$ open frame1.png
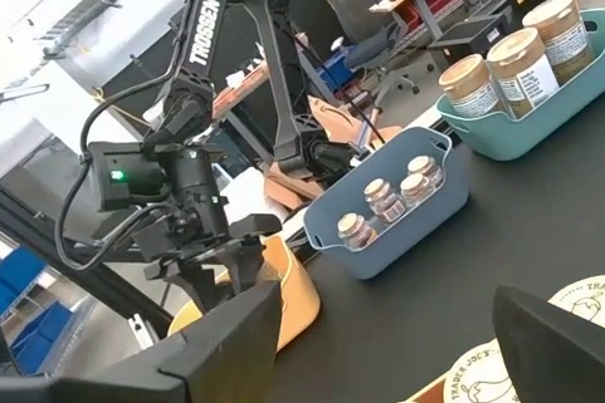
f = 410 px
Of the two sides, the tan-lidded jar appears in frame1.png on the right.
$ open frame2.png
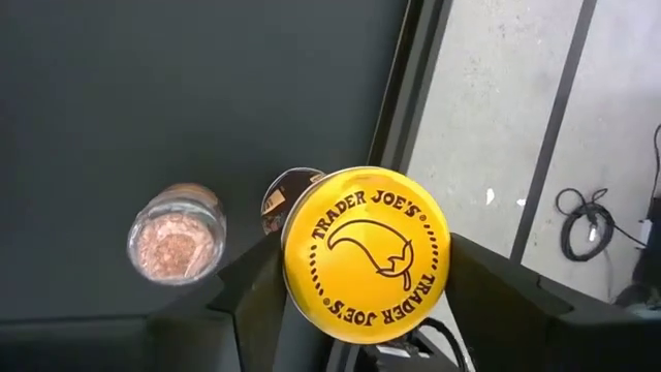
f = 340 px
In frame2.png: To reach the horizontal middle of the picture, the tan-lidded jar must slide right.
